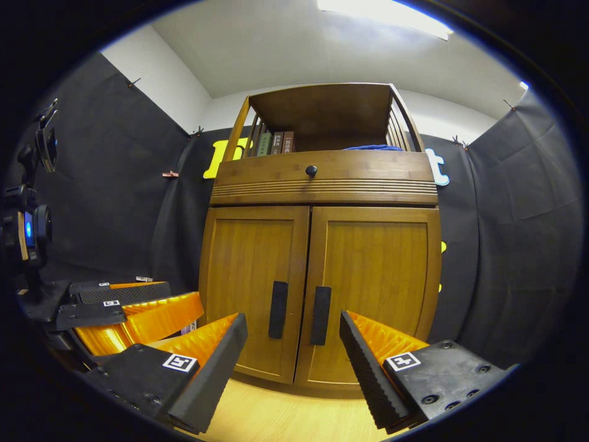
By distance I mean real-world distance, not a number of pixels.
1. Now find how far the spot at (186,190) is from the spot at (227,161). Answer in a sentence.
I'd say 66.1 cm.
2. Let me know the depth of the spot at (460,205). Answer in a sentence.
It's roughly 83.4 cm from the lens.
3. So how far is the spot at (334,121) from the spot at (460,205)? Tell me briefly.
About 87.6 cm.
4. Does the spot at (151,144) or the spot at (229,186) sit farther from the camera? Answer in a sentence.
The spot at (151,144) is farther.
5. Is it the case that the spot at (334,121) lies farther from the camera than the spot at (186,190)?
No.
